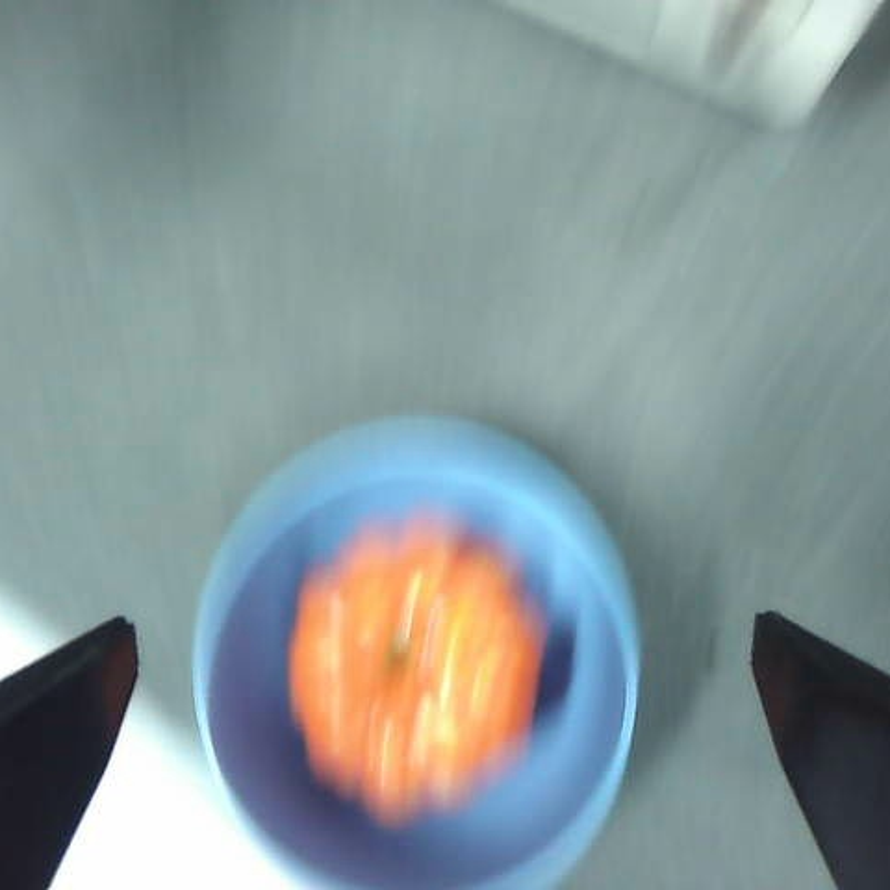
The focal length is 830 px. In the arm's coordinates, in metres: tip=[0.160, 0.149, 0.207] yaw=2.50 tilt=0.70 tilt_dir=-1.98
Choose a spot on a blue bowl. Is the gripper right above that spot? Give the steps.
Blue bowl: pixel (529, 826)
Where the gripper would land: (527, 676)
Offset right in the picture ≈ -0.002 m
Offset up in the picture ≈ -0.044 m
Picture right, in the arm's axes = (cos(yaw), sin(yaw)) = (cos(2.50), sin(2.50)) = (-0.801, 0.598)
Picture up, in the arm's axes = (-sin(yaw), cos(yaw)) = (-0.598, -0.801)
Move = offset right * picture right + offset up * picture up = -0.002 * (-0.801, 0.598) + (-0.044) * (-0.598, -0.801) = (0.028, 0.034) m
Goal = tip + move = (0.160, 0.149) + (0.028, 0.034) = (0.188, 0.183) m
Length of the move = sqrt(0.028^2 + 0.034^2) = 0.044 m
Lined up (within 0.02 m)? 0.044 >= 0.02, so no
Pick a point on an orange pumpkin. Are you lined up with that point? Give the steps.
Orange pumpkin: pixel (418, 638)
Where the gripper would land: (527, 676)
Offset right in the picture ≈ -0.033 m
Offset up in the picture ≈ 0.010 m
Picture right, in the arm's axes = (cos(yaw), sin(yaw)) = (cos(2.50), sin(2.50)) = (-0.801, 0.598)
Picture up, in the arm's axes = (-sin(yaw), cos(yaw)) = (-0.598, -0.801)
Move = offset right * picture right + offset up * picture up = -0.033 * (-0.801, 0.598) + 0.010 * (-0.598, -0.801) = (0.020, -0.028) m
Goal = tip + move = (0.160, 0.149) + (0.020, -0.028) = (0.180, 0.121) m
Length of the move = sqrt(0.020^2 + (-0.028)^2) = 0.034 m
Lined up (within 0.02 m)? 0.034 >= 0.02, so no
